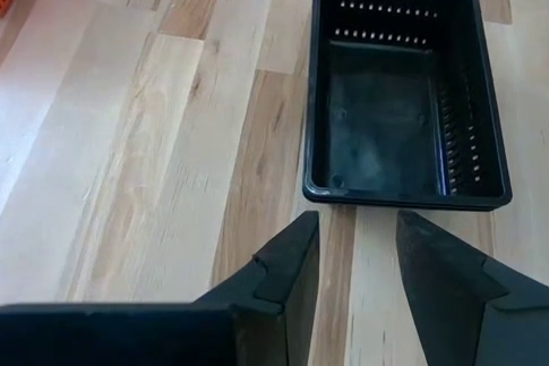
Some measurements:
### With a tolerance of 1.6 inches, is the gripper pointed at the black basket at (405, 149)?
(A) Yes
(B) No
B

### Given the gripper's current pointing direction, how far ahead of the fingertips is the black basket at (405, 149)?
(A) 6.5 inches
(B) 4.4 inches
A

